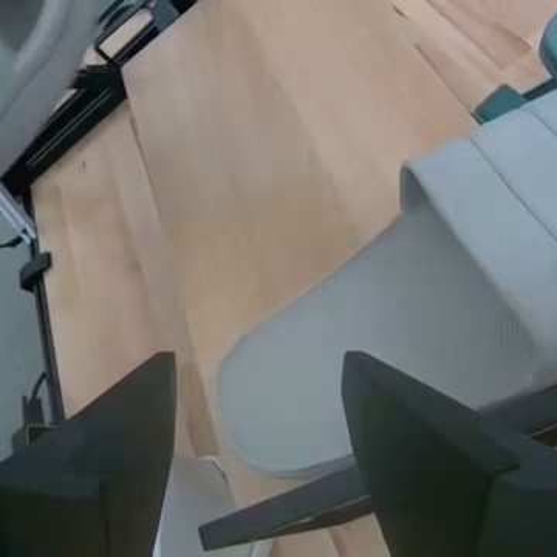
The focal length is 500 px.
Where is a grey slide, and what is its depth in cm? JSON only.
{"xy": [537, 269], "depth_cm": 15.9}
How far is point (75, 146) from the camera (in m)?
0.74
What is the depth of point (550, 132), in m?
0.18
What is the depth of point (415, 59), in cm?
28.8
